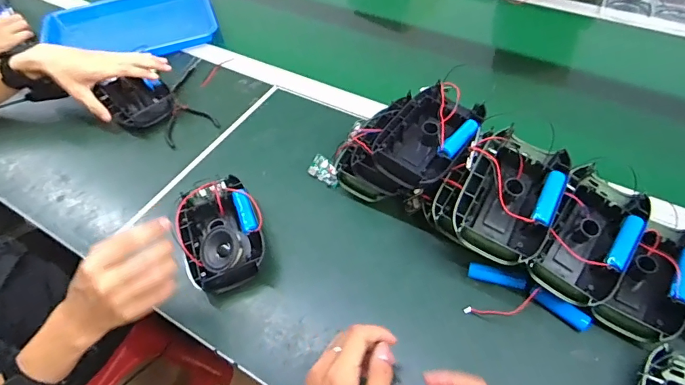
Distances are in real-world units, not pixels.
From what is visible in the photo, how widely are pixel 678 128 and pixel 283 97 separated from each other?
0.694 metres

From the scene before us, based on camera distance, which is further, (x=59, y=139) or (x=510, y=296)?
(x=59, y=139)

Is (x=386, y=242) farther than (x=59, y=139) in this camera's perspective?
No

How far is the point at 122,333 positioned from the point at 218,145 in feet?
1.473

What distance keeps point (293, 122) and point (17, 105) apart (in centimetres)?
48.2

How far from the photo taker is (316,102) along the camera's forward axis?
0.742 metres

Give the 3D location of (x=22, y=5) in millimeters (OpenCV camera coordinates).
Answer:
(-764, -451, 1103)

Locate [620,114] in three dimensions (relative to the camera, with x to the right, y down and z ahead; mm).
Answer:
(518, -146, 756)

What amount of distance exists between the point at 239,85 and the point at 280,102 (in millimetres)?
93

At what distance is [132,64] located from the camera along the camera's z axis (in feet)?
2.348

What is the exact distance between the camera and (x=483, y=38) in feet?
3.849

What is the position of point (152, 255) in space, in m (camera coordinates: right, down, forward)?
(-0.195, 0.065, 0.465)

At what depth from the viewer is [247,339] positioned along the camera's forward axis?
1.680ft

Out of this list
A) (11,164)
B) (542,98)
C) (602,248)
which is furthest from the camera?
(542,98)

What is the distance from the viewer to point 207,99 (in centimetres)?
78.0

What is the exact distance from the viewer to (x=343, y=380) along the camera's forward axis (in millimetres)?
375

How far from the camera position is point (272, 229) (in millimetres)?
597

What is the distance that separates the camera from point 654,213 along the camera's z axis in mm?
504

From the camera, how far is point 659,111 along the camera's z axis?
2.308 ft

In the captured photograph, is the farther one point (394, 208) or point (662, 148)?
point (662, 148)

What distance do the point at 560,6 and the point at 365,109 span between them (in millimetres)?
480

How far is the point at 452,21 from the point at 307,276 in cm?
96.1

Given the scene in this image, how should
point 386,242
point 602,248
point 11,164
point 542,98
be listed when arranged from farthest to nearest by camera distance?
point 542,98 → point 11,164 → point 386,242 → point 602,248
